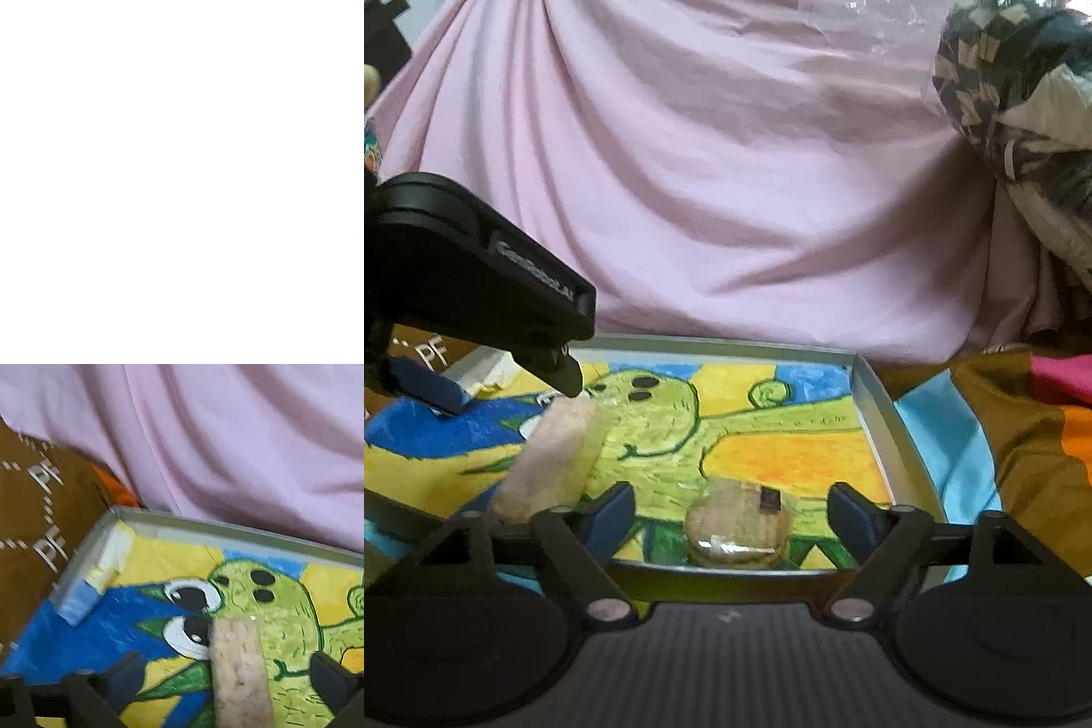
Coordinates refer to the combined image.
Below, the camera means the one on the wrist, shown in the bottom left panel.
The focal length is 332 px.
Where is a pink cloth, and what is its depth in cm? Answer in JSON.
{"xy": [268, 418], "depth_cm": 33.7}
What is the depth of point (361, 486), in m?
0.36
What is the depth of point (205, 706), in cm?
21.8
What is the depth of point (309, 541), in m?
0.36
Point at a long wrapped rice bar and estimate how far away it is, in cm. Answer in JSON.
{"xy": [241, 679], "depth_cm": 20.8}
